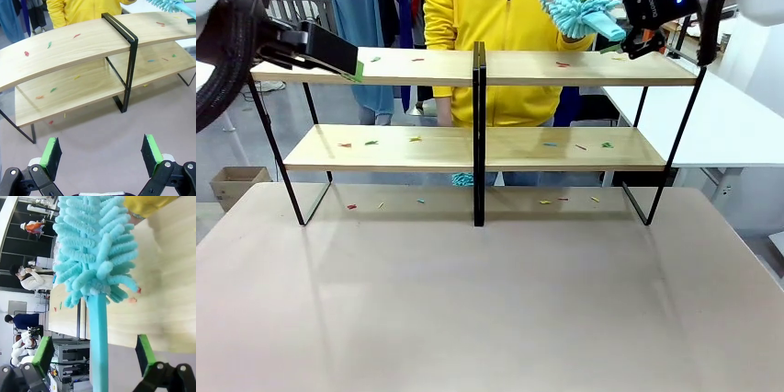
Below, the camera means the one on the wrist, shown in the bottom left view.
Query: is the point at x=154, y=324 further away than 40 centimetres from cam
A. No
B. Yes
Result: A
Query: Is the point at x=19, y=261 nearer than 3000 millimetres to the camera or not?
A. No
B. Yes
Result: A
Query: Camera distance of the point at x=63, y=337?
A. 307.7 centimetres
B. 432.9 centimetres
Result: A
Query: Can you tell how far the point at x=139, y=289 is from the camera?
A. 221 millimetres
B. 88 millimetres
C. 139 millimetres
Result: A
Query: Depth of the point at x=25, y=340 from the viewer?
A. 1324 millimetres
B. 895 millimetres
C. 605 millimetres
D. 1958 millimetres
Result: D
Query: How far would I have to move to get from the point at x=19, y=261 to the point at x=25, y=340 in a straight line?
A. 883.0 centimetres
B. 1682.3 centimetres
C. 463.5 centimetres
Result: C
